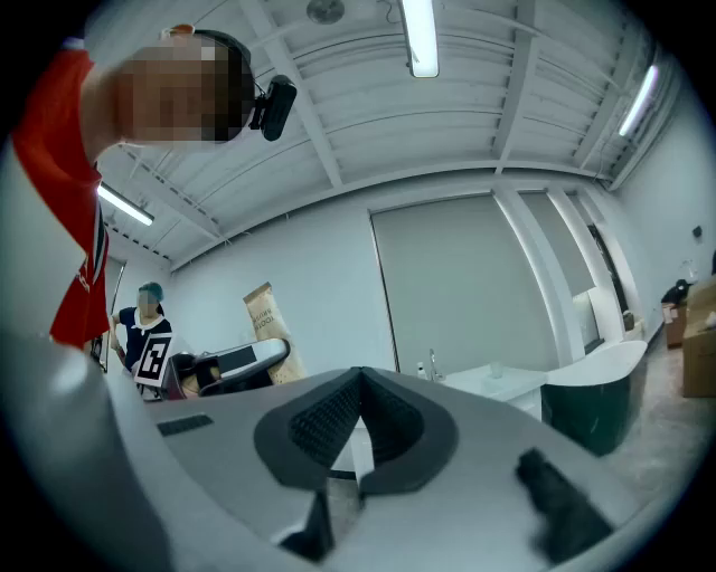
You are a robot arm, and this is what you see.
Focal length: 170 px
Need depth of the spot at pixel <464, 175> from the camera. 1.53 meters.
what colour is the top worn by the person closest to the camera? it's mostly red.
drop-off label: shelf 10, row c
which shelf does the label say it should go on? shelf 10
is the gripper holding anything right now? no, it doesn't look like it's holding anything.
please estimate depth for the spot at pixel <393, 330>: 1.39 meters.
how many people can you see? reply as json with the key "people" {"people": 2}
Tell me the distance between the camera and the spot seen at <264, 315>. 0.18 meters.
